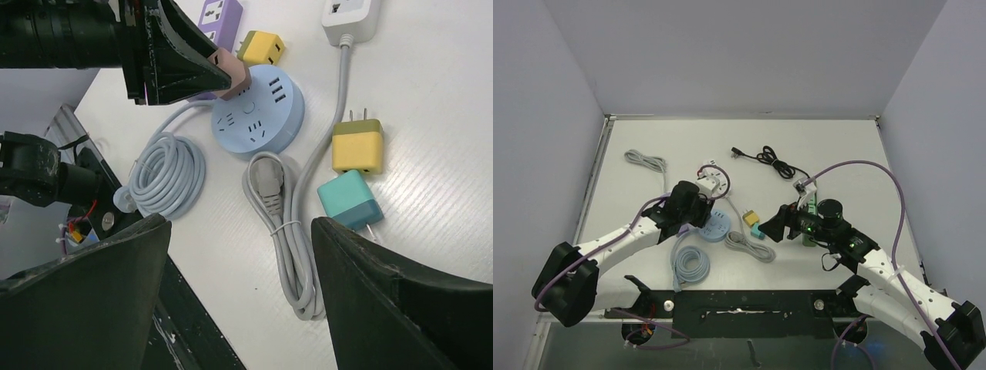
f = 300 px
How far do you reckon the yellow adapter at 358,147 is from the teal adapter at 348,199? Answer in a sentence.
They're about 4.6 cm apart.
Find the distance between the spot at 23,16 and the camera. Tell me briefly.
Around 21.6 cm.
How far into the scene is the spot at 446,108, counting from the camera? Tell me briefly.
Maybe 25.5 cm.
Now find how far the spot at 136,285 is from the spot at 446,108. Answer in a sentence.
It comes to 27.7 cm.
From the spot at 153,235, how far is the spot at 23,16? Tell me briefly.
Looks like 20.8 cm.
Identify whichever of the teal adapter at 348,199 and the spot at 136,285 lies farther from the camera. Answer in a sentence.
It would be the teal adapter at 348,199.
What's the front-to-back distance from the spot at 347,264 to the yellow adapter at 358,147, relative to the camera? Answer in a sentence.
The yellow adapter at 358,147 sits 16.2 cm further back.
